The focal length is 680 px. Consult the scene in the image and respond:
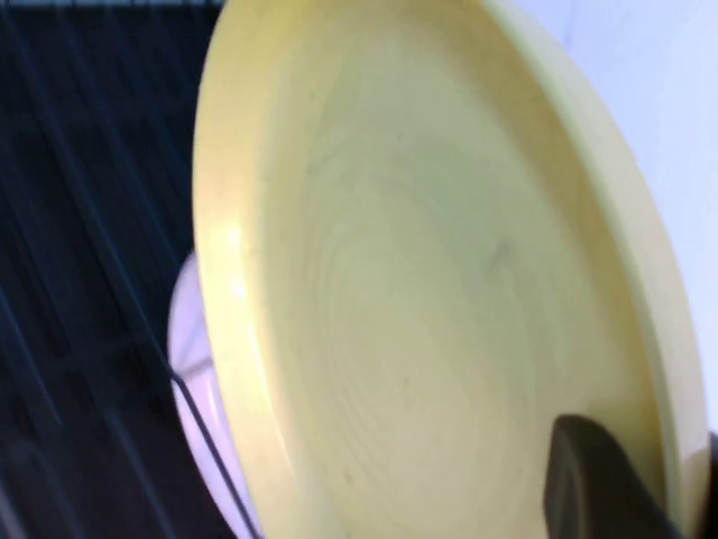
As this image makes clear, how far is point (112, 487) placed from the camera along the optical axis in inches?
13.72

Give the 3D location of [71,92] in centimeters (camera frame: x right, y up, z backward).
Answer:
(-16.8, 11.1, -41.2)

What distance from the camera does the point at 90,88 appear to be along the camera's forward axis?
420mm

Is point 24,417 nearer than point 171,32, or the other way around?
point 24,417

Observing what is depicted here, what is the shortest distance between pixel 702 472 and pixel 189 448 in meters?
0.315

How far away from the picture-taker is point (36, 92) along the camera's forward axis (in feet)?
1.311

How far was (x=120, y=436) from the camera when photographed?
0.359 meters

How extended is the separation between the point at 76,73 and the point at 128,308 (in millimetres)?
151

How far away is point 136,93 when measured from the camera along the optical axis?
0.436 m

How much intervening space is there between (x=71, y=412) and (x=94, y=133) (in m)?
0.168

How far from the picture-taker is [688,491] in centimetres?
10.0

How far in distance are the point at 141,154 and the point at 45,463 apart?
0.191 metres

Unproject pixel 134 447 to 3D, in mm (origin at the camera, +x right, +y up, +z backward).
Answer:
(-114, -90, -360)

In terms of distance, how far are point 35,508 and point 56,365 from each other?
0.231ft

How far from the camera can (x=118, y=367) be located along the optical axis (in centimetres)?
37.1

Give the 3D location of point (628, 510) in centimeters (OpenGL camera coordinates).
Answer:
(3.5, -2.9, -8.5)

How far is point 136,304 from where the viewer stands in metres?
0.389

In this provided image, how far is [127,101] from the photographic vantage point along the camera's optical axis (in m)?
0.431

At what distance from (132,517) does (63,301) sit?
120 millimetres
